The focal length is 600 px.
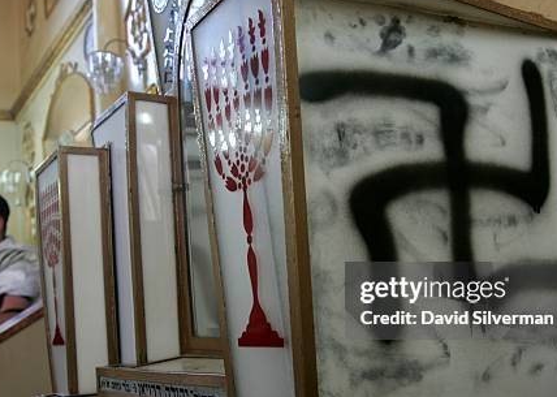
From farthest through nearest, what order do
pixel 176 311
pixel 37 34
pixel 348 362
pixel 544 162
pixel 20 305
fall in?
1. pixel 37 34
2. pixel 20 305
3. pixel 176 311
4. pixel 544 162
5. pixel 348 362

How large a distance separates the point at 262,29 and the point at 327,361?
57cm

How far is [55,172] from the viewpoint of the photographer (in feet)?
6.77

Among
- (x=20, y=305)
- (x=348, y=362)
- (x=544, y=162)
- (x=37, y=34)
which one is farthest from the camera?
(x=37, y=34)

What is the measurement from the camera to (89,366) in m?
1.89

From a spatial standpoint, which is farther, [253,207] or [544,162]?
[544,162]

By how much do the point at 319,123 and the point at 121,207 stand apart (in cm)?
106

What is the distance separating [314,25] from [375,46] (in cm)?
15

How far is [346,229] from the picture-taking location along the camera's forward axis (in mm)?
1037

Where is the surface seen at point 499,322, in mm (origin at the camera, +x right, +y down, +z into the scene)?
(451, 253, 1227)

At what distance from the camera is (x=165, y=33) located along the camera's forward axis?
207 cm

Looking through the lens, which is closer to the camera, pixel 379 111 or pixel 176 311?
pixel 379 111

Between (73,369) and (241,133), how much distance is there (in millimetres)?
1178

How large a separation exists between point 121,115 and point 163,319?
2.14ft

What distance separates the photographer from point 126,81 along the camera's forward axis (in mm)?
4580

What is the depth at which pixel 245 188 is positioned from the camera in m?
1.07

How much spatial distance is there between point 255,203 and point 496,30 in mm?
715

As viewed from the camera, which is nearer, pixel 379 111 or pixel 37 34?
pixel 379 111

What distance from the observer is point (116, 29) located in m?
4.87

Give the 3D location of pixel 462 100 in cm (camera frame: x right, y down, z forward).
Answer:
(38, -20, 126)

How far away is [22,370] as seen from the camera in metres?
2.91

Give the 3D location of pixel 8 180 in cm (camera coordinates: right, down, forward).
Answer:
(-346, -23, 766)

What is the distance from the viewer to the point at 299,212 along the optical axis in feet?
3.14
